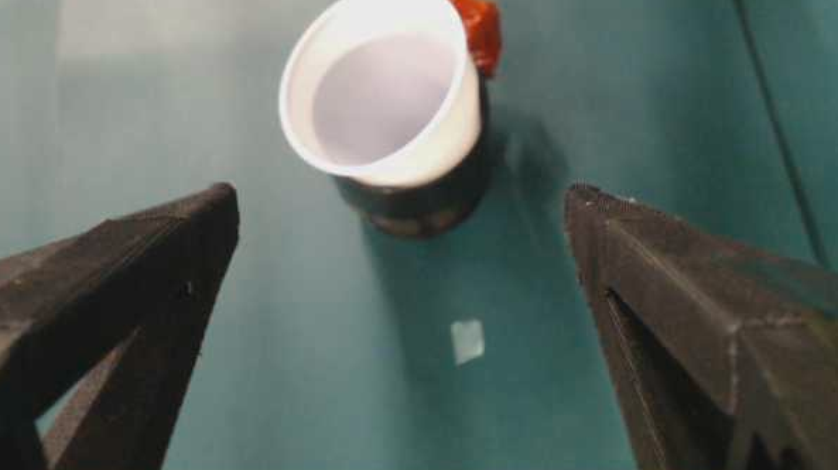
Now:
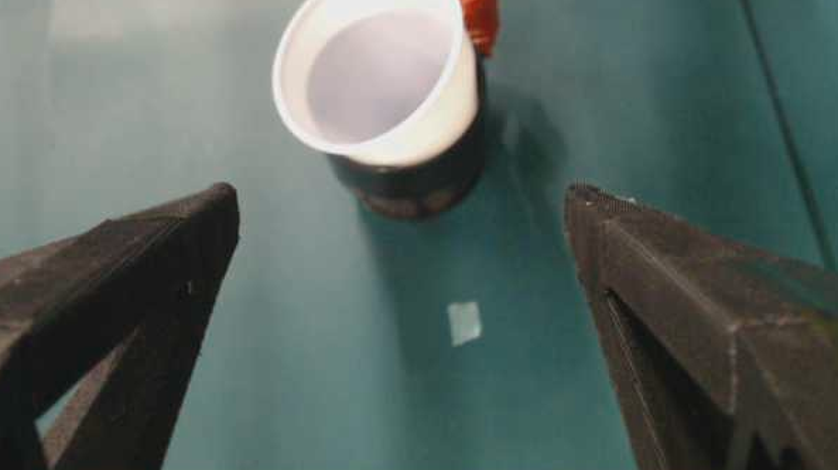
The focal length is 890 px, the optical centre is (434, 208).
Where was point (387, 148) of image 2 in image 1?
[392, 170]
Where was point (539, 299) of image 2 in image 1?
[540, 318]
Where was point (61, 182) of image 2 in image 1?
[69, 201]
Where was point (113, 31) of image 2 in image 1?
[121, 52]
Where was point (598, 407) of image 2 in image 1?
[599, 425]
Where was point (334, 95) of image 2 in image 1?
[339, 116]
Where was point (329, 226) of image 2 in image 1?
[334, 245]
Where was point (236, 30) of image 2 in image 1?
[243, 51]
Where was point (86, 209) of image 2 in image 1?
[94, 227]
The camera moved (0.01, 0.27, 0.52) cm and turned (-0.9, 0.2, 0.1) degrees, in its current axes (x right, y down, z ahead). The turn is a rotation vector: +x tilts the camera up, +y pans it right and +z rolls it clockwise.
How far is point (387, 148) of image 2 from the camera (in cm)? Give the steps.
In image 1: (392, 170)
Lens distortion: small
Without the rotation = (392, 170) rotated by (0.9, -0.2, -0.1) degrees = (389, 156)
Disparity in y = 156 - 148 = 8 px, too small to triangulate
Depth by eye ≈ 31.4 cm
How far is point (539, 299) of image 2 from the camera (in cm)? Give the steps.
In image 1: (540, 318)
Lens distortion: small
Without the rotation = (540, 318) rotated by (0.9, -0.2, -0.1) degrees = (537, 304)
Disparity in y = 304 - 299 = 5 px, too small to triangulate
Depth by eye ≈ 36.9 cm
